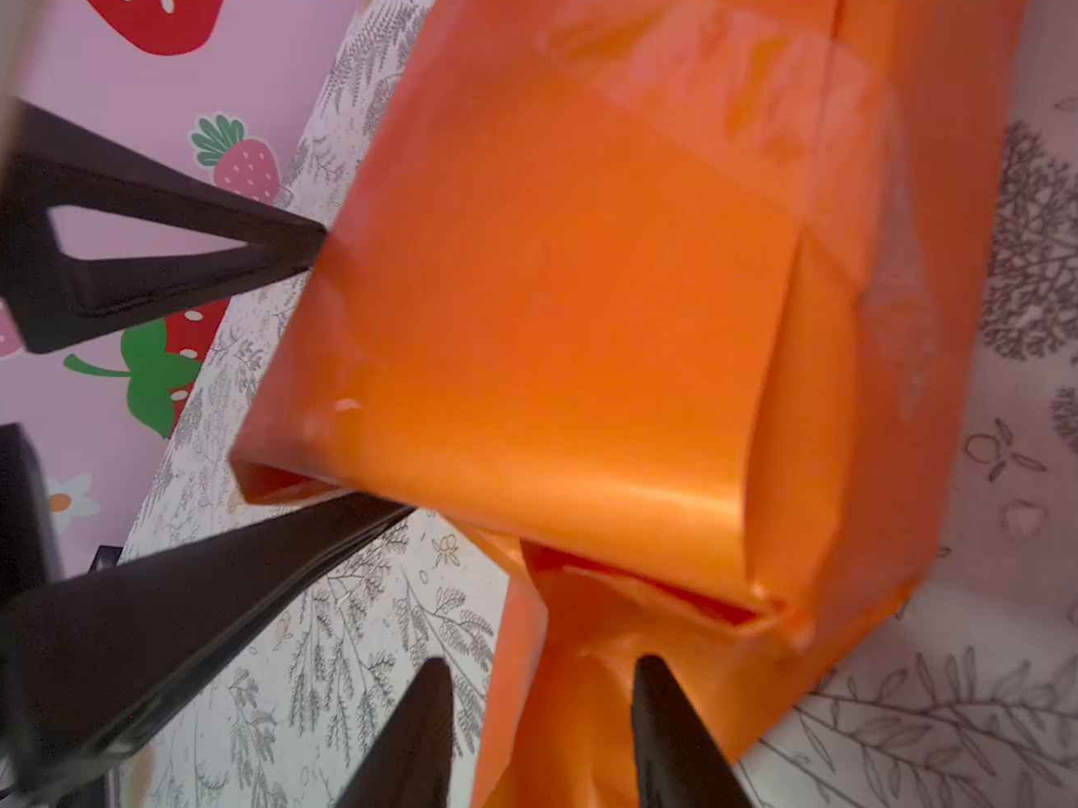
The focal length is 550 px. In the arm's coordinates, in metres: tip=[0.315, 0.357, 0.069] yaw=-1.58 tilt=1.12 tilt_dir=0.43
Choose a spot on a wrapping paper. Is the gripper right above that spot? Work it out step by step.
Wrapping paper: at (674, 119)
Spot straight below the gripper: (701, 695)
Error right in the picture ≈ 0.049 m (measured in the arm's xy plane; from this camera angle, the point appears left of the landing spot)
Error up in the picture ≈ 0.066 m
Picture right, in the arm's axes = (cos(yaw), sin(yaw)) = (cos(-1.58), sin(-1.58)) = (-0.009, -1.000)
Picture up, in the arm's axes = (-sin(yaw), cos(yaw)) = (1.000, -0.009)
Move = error right * picture right + error up * picture up = 0.049 * (-0.009, -1.000) + 0.066 * (1.000, -0.009) = (0.066, -0.050) m
Target = tip + move = (0.315, 0.357) + (0.066, -0.050) = (0.381, 0.307) m
Length of the move = sqrt(0.066^2 + (-0.050)^2) = 0.083 m
Lined up (within 0.02 m)? 0.083 >= 0.02, so no
